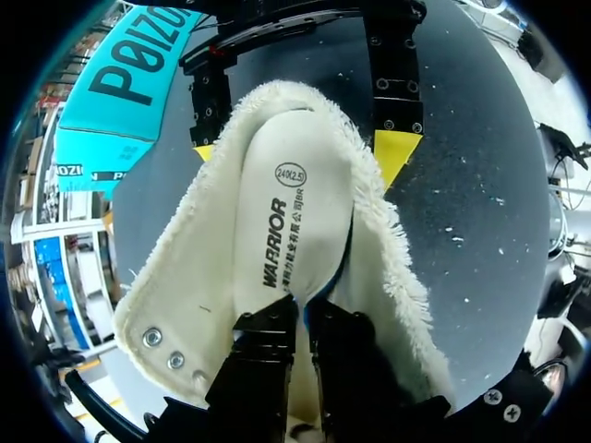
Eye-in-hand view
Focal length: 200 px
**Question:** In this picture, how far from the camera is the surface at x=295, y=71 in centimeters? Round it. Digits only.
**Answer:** 11

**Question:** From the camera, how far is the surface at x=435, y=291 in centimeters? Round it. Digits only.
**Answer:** 9

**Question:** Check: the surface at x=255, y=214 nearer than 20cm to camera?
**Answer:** yes

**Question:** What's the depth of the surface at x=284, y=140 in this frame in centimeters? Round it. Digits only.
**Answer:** 9

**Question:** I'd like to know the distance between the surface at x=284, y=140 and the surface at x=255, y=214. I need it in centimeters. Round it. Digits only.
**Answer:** 4

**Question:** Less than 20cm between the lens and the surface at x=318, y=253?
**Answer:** yes

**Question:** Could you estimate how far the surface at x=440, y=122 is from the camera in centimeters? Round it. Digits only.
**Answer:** 8

